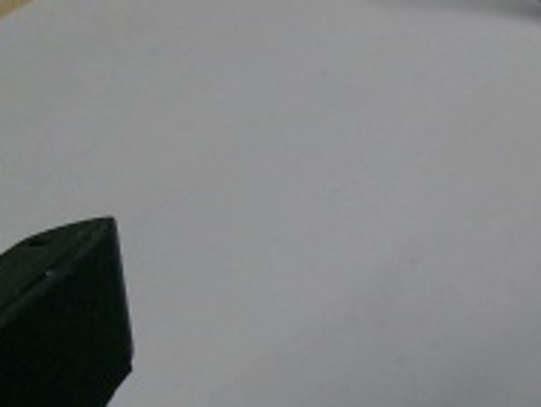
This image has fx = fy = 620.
How far from the camera would you say pixel (333, 15) is in m? No need to be exact. Answer in JSON.
Answer:
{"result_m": 0.30}
Depth reading at pixel (221, 1) in m? No need to be exact. Answer in JSON.
Answer:
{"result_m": 0.34}
If you measured straight from pixel (156, 259) to pixel (364, 127) with a ruler, what would you get in m? No need to be exact. Answer in JSON.
Answer:
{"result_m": 0.09}
i need the depth for pixel (32, 170)
(Unit: m) No need to be exact. Answer in JSON.
Answer:
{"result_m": 0.31}
